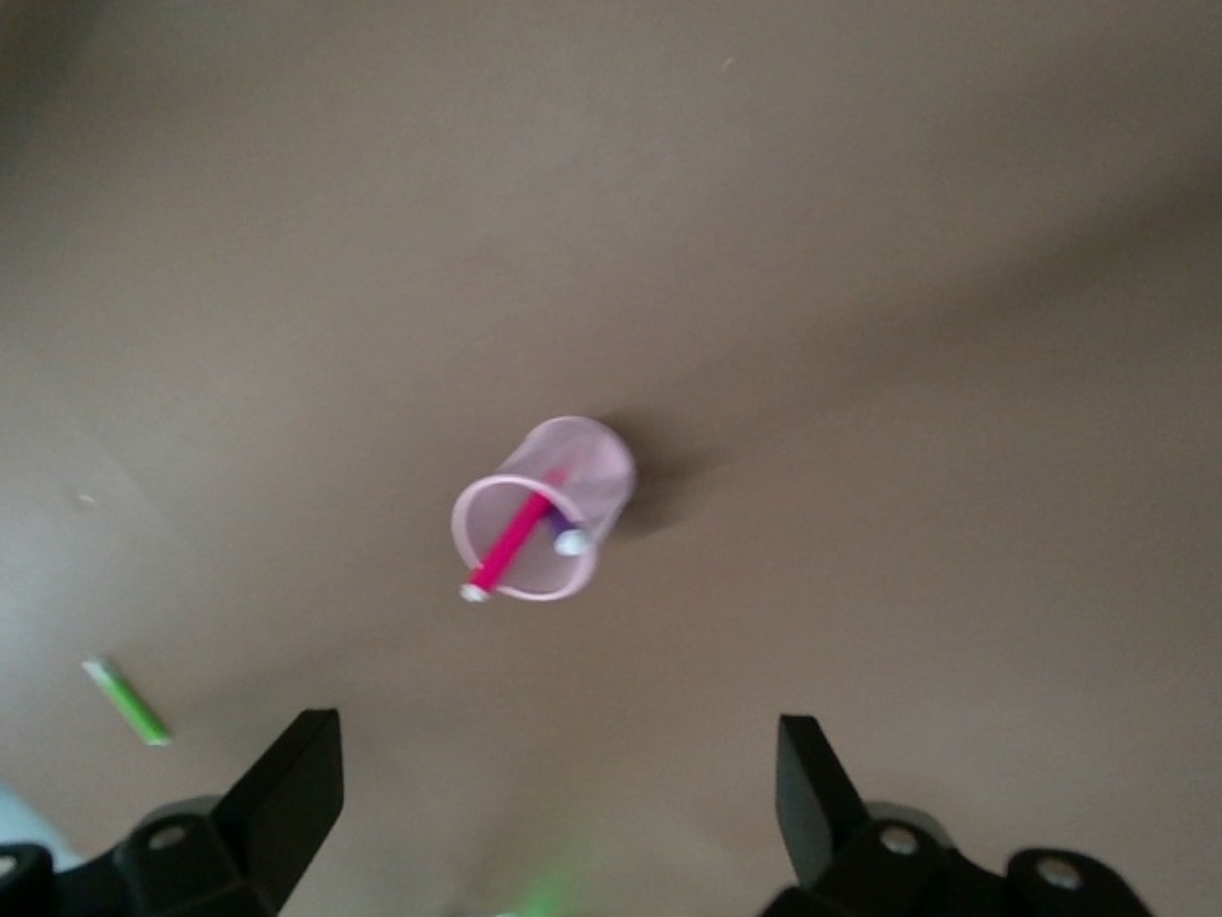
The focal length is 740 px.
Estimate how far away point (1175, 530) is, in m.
0.42
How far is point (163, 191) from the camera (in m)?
0.54
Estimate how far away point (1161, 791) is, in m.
0.51
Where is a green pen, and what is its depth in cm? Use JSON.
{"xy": [138, 715], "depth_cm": 90.1}
